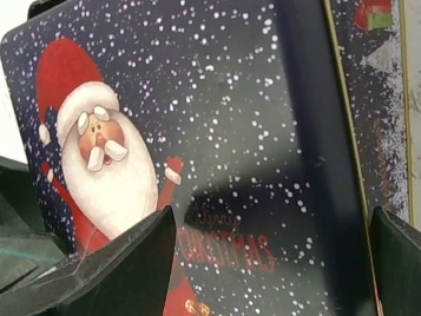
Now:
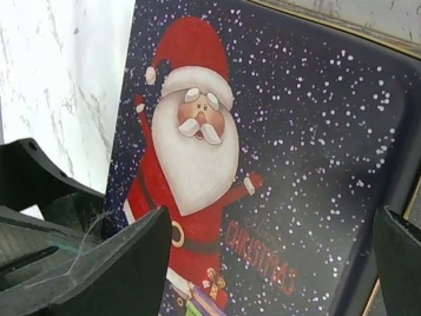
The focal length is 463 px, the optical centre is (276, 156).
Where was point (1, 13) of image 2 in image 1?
out of view
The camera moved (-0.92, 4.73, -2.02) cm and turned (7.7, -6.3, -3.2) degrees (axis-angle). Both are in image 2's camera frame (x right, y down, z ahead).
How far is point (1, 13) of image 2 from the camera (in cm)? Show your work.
Same point in image 1: out of view, so can't triangulate
Depth by eye ≈ 61.6 cm
